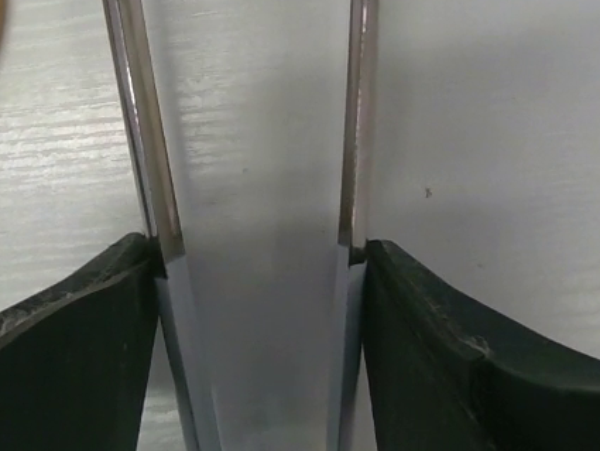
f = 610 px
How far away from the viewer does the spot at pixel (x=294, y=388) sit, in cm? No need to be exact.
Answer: 16 centimetres
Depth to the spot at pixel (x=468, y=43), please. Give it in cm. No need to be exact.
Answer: 15 centimetres
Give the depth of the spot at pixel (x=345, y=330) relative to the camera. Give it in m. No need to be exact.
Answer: 0.16 metres
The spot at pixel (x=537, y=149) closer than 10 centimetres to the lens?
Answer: no
